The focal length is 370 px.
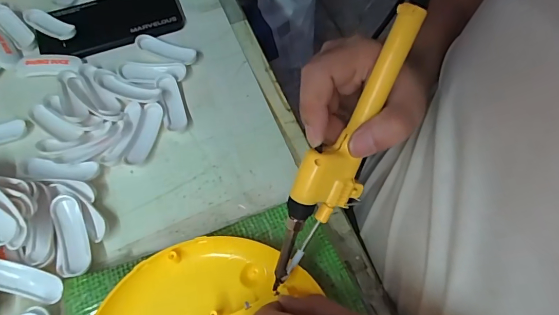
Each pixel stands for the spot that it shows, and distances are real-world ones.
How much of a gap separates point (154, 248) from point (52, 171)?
0.400 ft

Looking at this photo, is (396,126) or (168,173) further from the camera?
(168,173)

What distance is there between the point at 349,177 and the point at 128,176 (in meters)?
0.223

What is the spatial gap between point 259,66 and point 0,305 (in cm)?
33.0

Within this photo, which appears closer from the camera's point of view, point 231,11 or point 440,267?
point 440,267

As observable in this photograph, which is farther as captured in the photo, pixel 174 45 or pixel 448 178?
pixel 174 45

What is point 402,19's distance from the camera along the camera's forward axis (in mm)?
227

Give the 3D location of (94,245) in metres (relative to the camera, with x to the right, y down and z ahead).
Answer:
(-0.163, 0.077, 0.329)

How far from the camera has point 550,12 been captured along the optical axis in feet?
0.624

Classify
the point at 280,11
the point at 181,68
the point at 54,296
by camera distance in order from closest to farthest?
the point at 54,296 < the point at 181,68 < the point at 280,11

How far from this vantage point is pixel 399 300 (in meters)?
0.317

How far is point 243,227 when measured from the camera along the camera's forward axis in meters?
0.328

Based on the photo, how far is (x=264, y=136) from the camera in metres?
0.386

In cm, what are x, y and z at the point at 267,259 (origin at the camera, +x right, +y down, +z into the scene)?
(-1.0, 8.1, 29.9)

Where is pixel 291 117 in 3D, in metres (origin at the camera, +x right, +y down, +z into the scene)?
(0.013, -0.043, 0.399)

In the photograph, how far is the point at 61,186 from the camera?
33.8cm

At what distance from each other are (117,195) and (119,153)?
0.139 feet

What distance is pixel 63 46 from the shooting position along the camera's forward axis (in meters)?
0.412

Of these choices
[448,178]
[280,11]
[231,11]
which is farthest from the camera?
[280,11]

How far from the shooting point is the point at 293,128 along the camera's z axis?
392 millimetres

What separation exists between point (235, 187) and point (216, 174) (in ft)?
0.079

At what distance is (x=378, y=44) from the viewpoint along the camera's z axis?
0.244 meters

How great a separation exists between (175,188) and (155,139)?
0.189 feet
